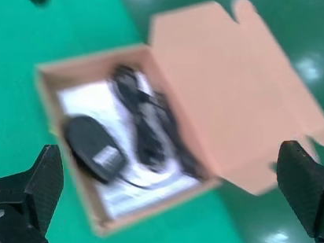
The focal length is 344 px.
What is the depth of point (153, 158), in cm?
51.7
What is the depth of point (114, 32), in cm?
61.6
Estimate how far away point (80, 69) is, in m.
0.529
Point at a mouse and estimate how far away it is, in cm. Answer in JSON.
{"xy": [92, 149], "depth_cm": 47.1}
